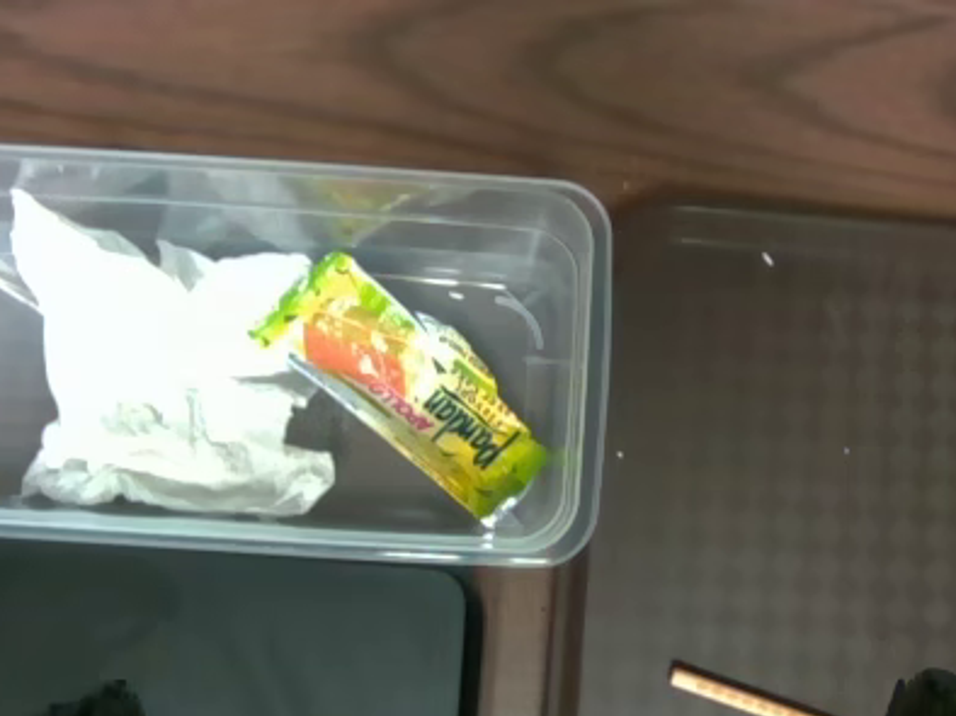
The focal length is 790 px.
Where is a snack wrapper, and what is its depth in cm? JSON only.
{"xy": [401, 367], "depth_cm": 34.9}
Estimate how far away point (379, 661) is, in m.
0.354
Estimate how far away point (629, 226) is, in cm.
37.7
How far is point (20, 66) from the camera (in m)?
0.386
